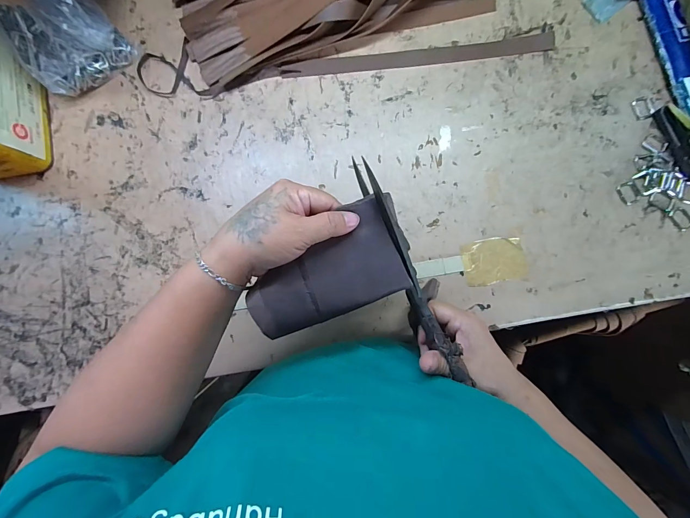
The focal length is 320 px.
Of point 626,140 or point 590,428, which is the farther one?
point 590,428

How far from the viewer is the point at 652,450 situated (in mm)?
845

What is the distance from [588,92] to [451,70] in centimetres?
16.4

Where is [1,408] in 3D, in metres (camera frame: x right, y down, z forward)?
(-0.423, 0.184, 0.399)

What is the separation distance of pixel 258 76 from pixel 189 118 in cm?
10.3

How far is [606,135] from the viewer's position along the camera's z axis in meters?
0.386

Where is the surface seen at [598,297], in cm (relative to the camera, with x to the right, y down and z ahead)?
(29.0, 4.4, 37.0)

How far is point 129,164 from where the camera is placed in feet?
1.346

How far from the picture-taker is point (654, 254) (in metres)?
0.368

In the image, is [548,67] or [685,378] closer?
[548,67]

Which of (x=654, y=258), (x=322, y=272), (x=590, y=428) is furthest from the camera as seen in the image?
(x=590, y=428)

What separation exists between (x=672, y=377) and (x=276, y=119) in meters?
0.955

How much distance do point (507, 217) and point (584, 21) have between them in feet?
0.861

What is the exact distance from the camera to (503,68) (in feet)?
1.305

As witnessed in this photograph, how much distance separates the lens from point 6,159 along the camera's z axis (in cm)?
37.4

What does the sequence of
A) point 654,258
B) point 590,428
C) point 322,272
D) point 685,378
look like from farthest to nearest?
point 590,428 > point 685,378 > point 654,258 > point 322,272

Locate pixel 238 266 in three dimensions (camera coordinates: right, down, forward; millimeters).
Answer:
(-77, 5, 233)

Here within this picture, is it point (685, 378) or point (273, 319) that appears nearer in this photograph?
point (273, 319)

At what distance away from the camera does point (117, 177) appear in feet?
1.345

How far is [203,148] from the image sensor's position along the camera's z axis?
409 mm

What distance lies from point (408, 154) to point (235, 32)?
26.0 centimetres

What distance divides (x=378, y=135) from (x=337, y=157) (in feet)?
0.188

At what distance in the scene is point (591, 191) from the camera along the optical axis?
380 mm
